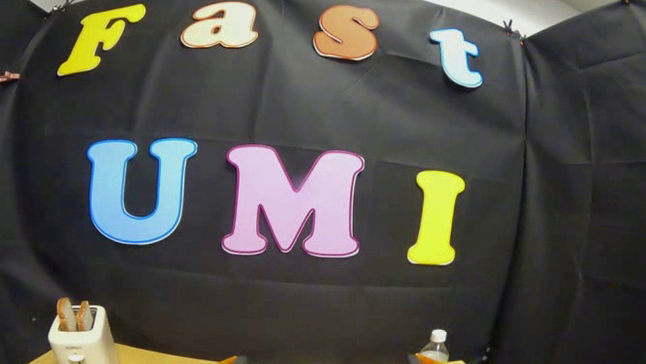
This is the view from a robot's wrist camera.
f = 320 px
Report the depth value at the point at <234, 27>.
81.6 cm
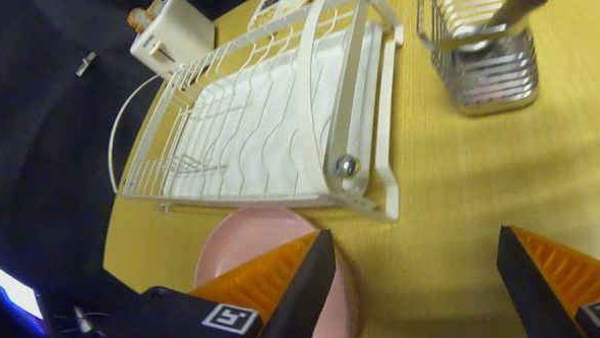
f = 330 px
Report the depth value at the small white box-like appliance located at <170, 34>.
58.4 cm
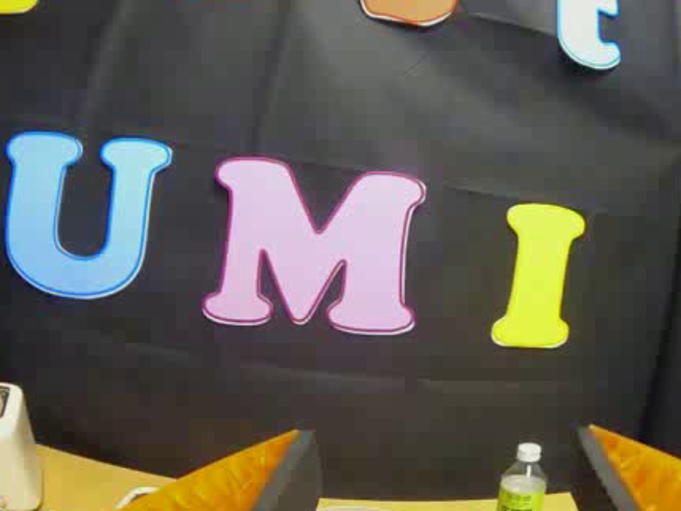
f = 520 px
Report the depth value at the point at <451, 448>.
85.1 cm
